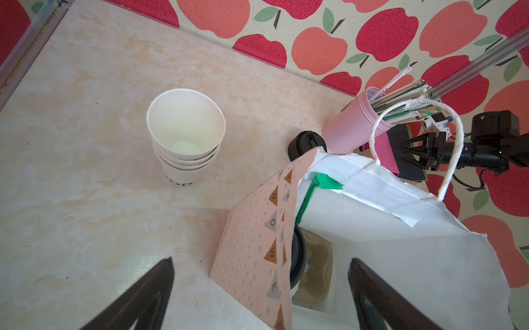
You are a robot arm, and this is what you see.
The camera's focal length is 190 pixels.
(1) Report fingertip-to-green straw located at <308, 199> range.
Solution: Looks like 108 millimetres.
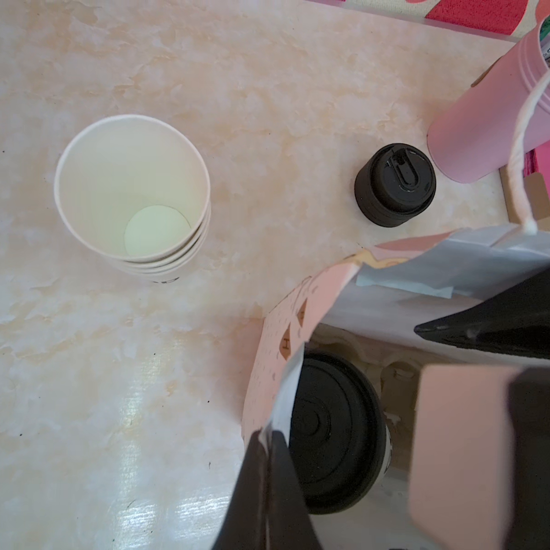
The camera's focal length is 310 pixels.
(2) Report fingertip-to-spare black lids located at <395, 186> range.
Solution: Looks like 335 millimetres.
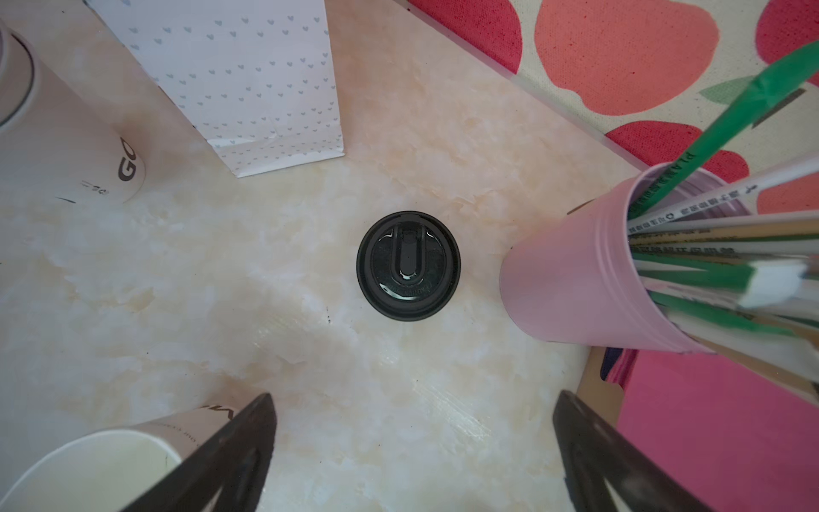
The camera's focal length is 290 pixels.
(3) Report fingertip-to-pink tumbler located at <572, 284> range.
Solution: Looks like 168 millimetres.
